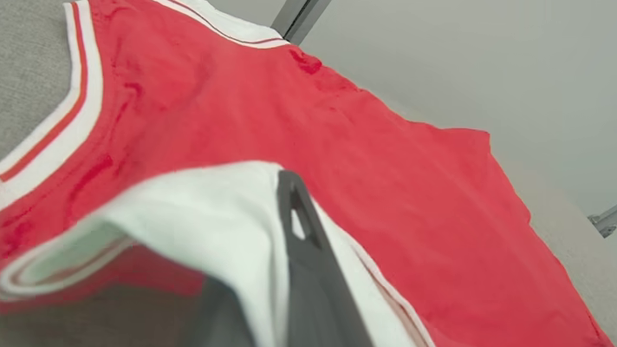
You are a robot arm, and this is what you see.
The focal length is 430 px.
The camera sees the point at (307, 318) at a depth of 7.1 cm.
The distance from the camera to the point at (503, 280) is 30.6 cm.
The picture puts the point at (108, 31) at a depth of 24.0 cm.
